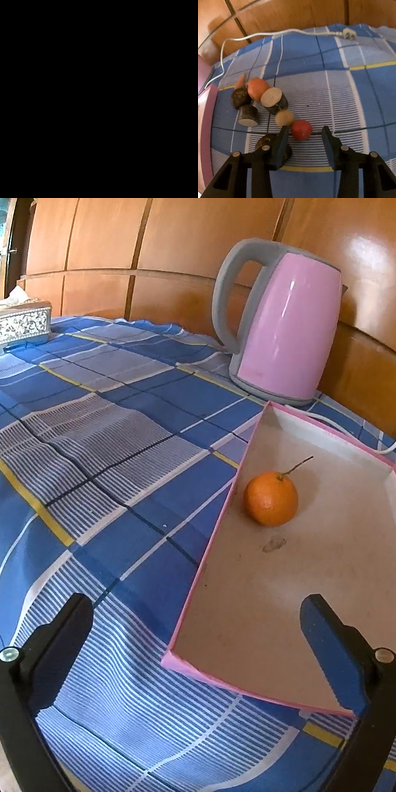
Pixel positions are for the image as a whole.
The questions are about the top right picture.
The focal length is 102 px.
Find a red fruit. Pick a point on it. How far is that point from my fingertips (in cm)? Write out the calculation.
Where the fingertips would meet: pixel (305, 129), depth ≈ 12.9 cm
Red fruit: pixel (301, 130), depth ≈ 10.6 cm
Forward = object depth − fingertip depth = 10.6 − 12.9 = -2.3 cm
Right of the fingertips ≈ -0.4 cm
Down from the fingertips ≈ -0.5 cm
Straight-line distance = √(forward² + right² + down²) = √((-2.3)² + (-0.4)² + (-0.5)²) = 2.4 cm
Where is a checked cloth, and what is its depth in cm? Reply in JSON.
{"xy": [356, 101], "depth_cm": 12.9}
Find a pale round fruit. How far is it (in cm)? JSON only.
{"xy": [284, 120], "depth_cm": 11.7}
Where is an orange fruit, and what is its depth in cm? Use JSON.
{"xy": [257, 89], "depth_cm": 13.9}
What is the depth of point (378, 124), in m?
0.11
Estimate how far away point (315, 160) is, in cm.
10.5
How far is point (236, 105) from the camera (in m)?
0.15
